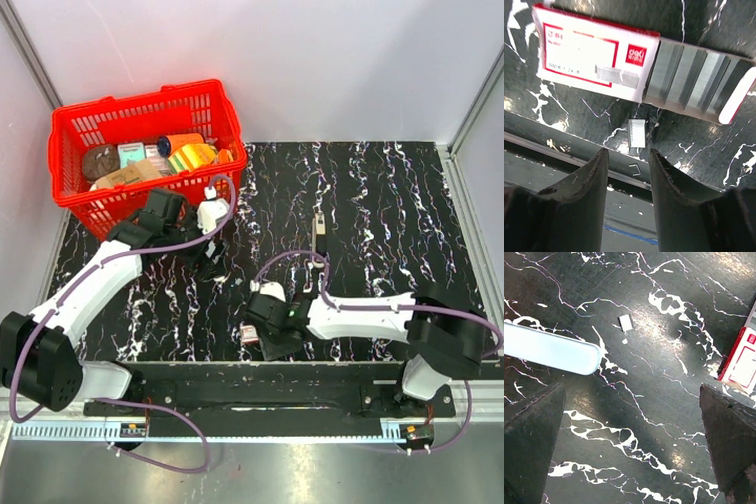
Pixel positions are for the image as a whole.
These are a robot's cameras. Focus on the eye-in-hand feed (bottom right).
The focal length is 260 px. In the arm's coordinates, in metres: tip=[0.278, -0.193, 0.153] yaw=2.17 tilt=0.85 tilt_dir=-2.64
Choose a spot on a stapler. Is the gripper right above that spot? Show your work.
Stapler: pixel (544, 348)
Going straight down, the gripper lands at: (617, 371)
Gap right in the picture ≈ -0.069 m
Gap up in the picture ≈ 0.024 m
Picture right, in the arm's axes = (cos(yaw), sin(yaw)) = (cos(2.17), sin(2.17)) = (-0.564, 0.826)
Picture up, in the arm's axes = (-sin(yaw), cos(yaw)) = (-0.826, -0.564)
Move = gap right * picture right + gap up * picture up = -0.069 * (-0.564, 0.826) + 0.024 * (-0.826, -0.564) = (0.019, -0.071) m
New position = tip + move = (0.278, -0.193) + (0.019, -0.071) = (0.297, -0.264) m
Length of the move = sqrt(0.019^2 + (-0.071)^2) = 0.073 m
Lined up (within 0.02 m)? 0.073 >= 0.02, so no
